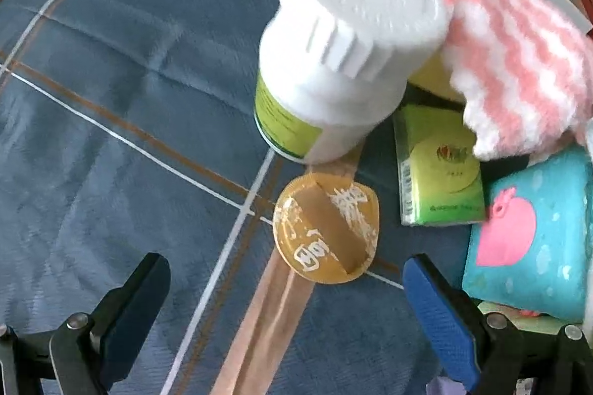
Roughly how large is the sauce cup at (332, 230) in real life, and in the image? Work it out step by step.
True size: about 5.4 cm
Edge pixels: (298, 176), (360, 276)
Size in pixels = sqrt((360 - 298)^2 + (276 - 176)^2) = 118 px
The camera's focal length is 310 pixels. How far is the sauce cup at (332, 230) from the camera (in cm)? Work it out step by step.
Distance = focal length * true size / size in pixels = 310 * 5.4 / 118 = 14.2 cm
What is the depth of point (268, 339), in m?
0.132
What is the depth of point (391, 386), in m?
0.129
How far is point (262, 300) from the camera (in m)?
0.137
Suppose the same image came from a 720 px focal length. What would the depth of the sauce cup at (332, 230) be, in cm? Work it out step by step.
Distance = focal length * true size / size in pixels = 720 * 5.4 / 118 = 32.9 cm
